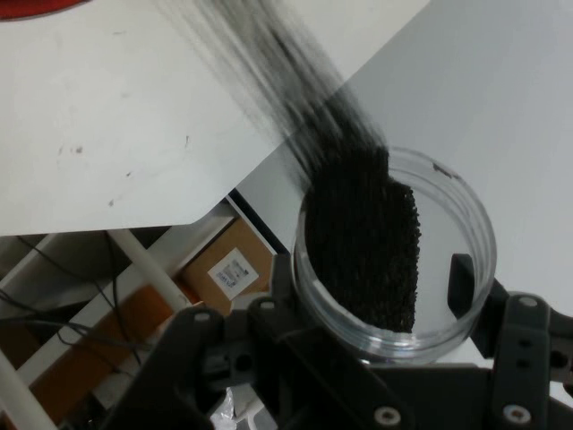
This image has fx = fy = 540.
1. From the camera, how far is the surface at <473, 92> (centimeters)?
The surface at <473, 92> sits about 100.7 centimeters away.
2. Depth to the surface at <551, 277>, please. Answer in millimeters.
About 1006 millimeters from the camera.
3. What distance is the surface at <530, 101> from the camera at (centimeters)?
96.9 centimeters, roughly.
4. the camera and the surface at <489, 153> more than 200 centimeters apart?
no
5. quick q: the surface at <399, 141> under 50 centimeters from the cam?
no
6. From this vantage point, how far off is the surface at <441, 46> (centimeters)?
That's 99.4 centimeters.
